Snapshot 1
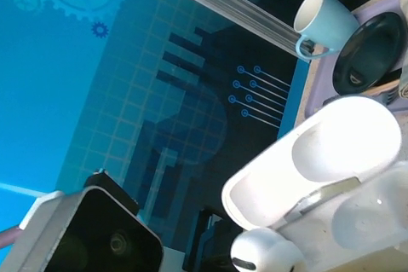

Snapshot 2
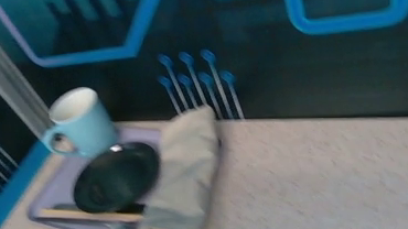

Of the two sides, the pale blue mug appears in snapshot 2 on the left.
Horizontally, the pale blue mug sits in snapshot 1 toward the right.
